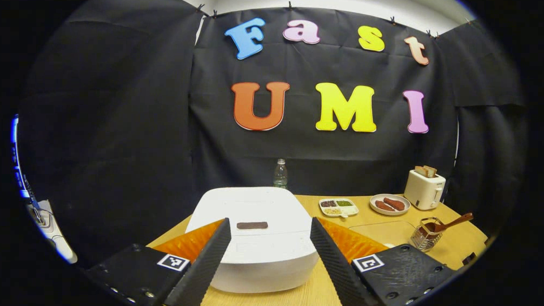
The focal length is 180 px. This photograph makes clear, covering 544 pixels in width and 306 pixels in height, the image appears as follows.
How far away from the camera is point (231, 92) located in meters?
0.874

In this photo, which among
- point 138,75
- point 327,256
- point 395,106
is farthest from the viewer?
point 395,106

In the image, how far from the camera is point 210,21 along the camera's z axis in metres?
0.792

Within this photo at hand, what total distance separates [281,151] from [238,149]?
22.1cm

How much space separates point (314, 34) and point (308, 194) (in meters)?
1.031

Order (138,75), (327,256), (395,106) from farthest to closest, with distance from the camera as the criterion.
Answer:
(395,106)
(138,75)
(327,256)

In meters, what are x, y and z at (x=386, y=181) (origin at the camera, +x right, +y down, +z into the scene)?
(0.616, 0.186, 0.778)

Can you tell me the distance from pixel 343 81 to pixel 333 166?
19.91 inches

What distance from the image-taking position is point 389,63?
70.1 cm

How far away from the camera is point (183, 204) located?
90.4 centimetres

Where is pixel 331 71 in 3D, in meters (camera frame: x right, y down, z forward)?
(0.314, -0.488, 0.778)

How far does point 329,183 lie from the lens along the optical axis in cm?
84.7

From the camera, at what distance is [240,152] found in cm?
88.5

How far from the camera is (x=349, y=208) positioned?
58.9 centimetres

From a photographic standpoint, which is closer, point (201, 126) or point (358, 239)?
point (358, 239)

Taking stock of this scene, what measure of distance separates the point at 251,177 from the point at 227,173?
0.136 meters

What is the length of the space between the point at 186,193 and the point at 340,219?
0.853 meters

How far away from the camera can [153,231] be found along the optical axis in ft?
2.261

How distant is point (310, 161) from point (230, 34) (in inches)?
39.10

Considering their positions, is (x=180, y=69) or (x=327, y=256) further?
(x=180, y=69)

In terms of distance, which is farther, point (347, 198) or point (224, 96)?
point (224, 96)

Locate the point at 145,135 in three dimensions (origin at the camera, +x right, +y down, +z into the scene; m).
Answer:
(-0.621, -0.086, 0.676)

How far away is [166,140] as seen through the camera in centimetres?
79.2
